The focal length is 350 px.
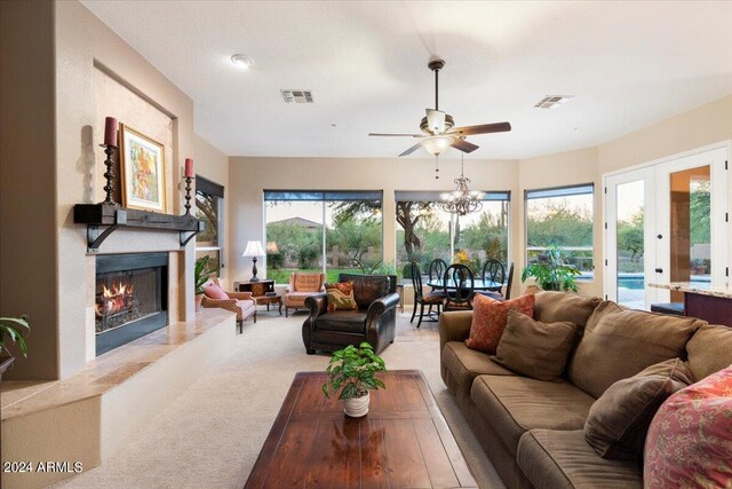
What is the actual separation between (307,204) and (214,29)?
4.26 meters

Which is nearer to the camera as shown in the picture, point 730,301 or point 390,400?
point 390,400

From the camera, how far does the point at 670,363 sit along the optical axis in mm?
1516

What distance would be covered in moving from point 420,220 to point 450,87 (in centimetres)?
351

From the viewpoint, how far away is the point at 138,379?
244 centimetres

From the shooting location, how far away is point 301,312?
6352mm

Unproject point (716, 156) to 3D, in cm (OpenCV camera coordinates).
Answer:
(412, -103, 407)

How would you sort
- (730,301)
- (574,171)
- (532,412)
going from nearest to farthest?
(532,412) < (730,301) < (574,171)

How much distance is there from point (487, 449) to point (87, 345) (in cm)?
285

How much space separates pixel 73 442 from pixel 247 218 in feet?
16.3

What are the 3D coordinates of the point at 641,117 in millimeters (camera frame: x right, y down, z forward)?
(3642, -1681, 4586)

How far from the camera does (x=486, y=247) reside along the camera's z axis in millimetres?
6996

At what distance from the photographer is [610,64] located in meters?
3.23

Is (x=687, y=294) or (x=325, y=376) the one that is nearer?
(x=325, y=376)

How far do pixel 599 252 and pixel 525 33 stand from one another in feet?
15.0

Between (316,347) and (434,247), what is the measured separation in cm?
374

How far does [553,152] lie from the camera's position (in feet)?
20.8

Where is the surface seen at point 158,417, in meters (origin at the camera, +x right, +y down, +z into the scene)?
(-1.57, 1.31, 2.62)

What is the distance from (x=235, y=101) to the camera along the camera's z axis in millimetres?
4047

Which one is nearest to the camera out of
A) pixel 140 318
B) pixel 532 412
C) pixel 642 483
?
pixel 642 483

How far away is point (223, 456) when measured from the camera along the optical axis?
214 cm

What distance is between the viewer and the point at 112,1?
243cm

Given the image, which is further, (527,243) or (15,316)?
(527,243)
